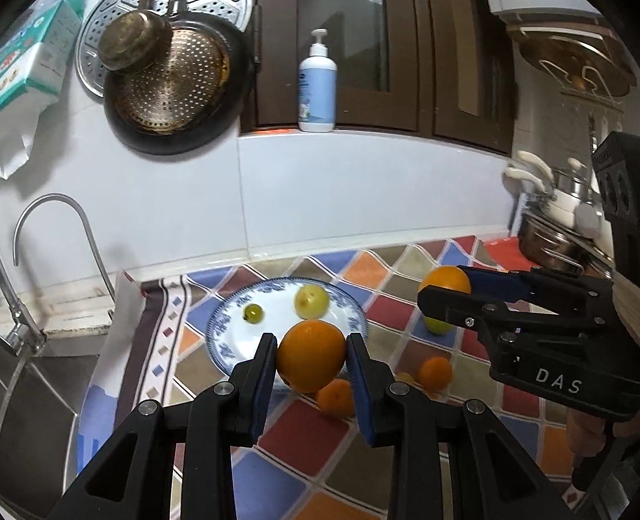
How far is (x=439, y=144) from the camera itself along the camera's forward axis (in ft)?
1.474

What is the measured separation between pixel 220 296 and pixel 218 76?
335 millimetres

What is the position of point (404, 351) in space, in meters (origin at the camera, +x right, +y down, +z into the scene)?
(0.111, 0.116, 0.308)

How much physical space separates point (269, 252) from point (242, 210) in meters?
0.088

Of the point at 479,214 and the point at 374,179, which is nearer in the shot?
the point at 374,179

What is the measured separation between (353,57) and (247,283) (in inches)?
18.49

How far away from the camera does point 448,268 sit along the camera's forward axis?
149 millimetres

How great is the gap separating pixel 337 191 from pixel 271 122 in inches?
6.66

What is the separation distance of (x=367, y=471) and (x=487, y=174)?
0.639 meters

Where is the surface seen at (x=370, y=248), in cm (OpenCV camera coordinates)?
(9.3, -2.1, 46.9)

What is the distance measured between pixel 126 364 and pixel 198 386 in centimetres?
12.5

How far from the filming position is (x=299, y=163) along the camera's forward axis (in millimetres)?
386

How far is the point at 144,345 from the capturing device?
29.3 centimetres

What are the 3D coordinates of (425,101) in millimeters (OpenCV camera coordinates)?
(231, -346, 454)

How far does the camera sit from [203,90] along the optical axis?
254 mm

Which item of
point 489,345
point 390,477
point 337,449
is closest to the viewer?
point 489,345

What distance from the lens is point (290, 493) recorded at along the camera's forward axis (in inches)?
6.04

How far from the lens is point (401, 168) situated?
1.451 feet

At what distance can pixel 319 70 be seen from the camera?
0.322m

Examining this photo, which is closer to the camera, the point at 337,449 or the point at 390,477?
the point at 390,477

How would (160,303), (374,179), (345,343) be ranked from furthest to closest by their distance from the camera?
1. (374,179)
2. (160,303)
3. (345,343)

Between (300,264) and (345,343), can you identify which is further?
(300,264)

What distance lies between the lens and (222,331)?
32.2 cm
